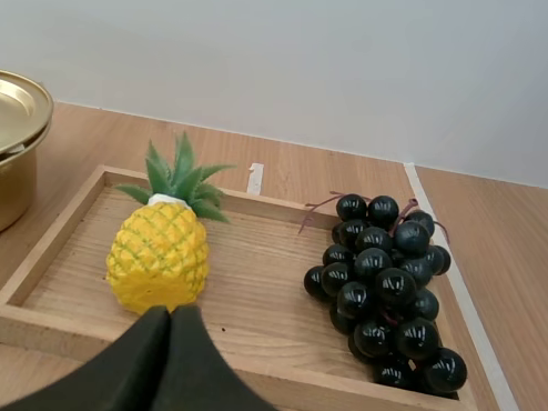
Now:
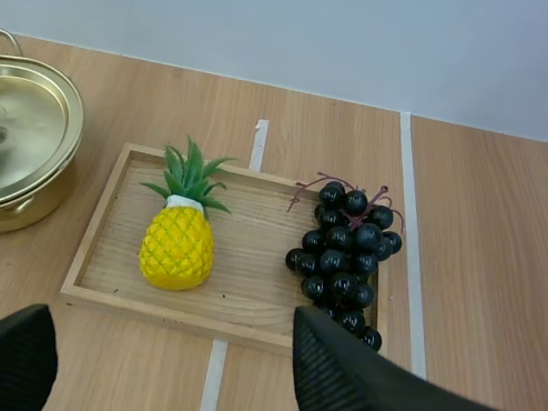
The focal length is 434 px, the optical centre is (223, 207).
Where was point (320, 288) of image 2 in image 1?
[361, 296]
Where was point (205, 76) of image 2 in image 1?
[192, 128]
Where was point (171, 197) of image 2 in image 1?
[153, 197]
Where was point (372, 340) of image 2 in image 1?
[452, 365]
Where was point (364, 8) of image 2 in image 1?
[357, 41]
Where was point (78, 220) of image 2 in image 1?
[28, 246]
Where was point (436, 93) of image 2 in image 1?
[439, 138]
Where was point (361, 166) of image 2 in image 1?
hidden
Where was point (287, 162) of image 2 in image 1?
[289, 199]
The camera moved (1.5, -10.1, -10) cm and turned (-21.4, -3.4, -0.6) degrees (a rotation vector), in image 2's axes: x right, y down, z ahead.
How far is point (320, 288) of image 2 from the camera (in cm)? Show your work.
Match in image 1: (361, 296)
Lens distortion: small
Without the rotation = (361, 296) rotated by (21.4, 3.4, 0.6) degrees = (389, 134)
Shift in y = 134 - 288 = -154 px
Pixels from centre = 134 - 207 = -73 px
Depth = (focal length * move down - pixels from centre * move ahead) / shift = (434 * (-10.1) - (-73) * (-10)) / (-154) = (-4383.4 - 730) / (-154) = -5113.4 / (-154) = 33.2 cm
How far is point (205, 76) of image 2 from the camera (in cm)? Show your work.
Match in image 1: (192, 128)
Lens distortion: small
Without the rotation = (192, 128) rotated by (21.4, 3.4, 0.6) degrees = (217, -61)
Shift in y = -61 - 76 = -137 px
Pixels from centre = -61 - 207 = -268 px
Depth = (focal length * move down - pixels from centre * move ahead) / shift = (434 * (-10.1) - (-268) * (-10)) / (-137) = (-4383.4 - 2680) / (-137) = -7063.4 / (-137) = 51.6 cm
